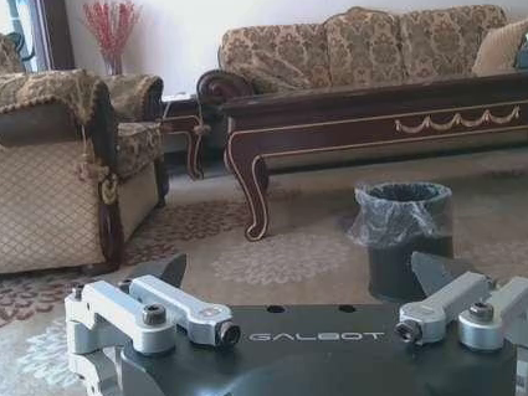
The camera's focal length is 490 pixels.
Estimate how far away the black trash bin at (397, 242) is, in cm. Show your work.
Real size ≈ 21.7 cm
Edges: (361, 243), (451, 241)
Size in the image = sqrt((451 - 361)^2 + (243 - 241)^2) = 90 px
Distance from the camera = focal length * real size / size in the image = 490 * 21.7 / 90 = 118.1 cm
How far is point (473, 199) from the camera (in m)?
2.022
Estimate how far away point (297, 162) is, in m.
2.850
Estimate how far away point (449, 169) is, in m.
2.599
